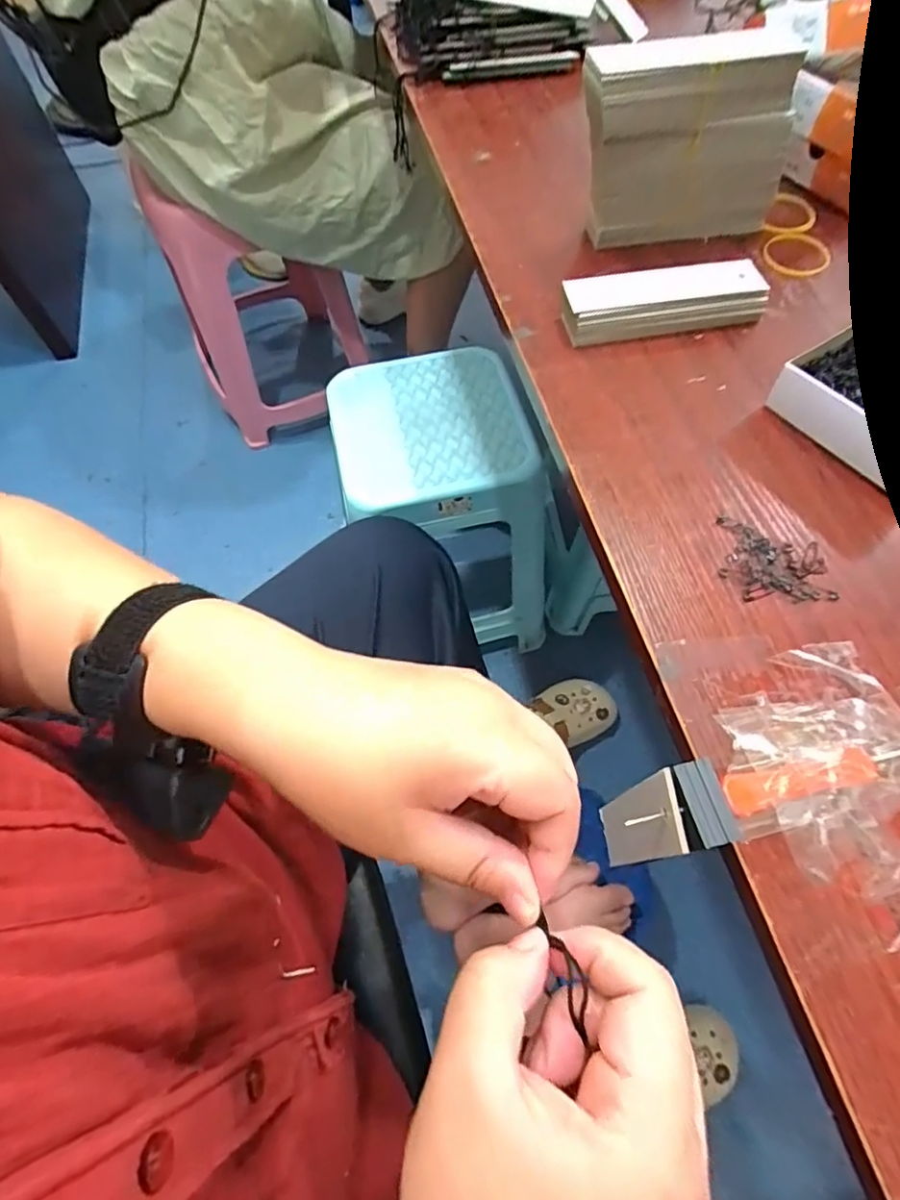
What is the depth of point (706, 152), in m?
0.35
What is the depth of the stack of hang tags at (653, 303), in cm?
36.0
